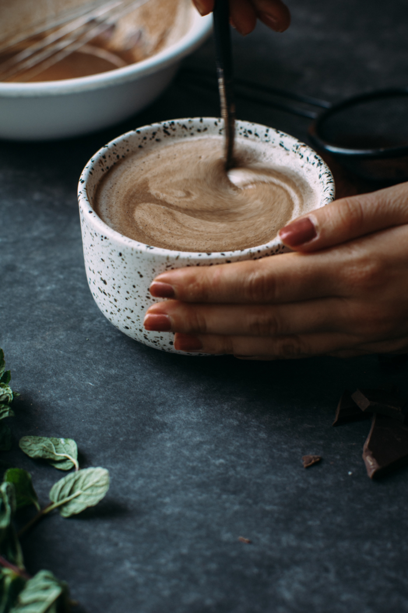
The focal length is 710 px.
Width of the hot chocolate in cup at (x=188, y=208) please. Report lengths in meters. About 0.114m.
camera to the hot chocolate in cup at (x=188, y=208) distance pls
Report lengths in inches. About 12.6in.
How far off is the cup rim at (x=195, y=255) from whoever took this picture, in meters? About 0.276m.
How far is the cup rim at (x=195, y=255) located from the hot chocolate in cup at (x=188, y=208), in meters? About 0.052m.
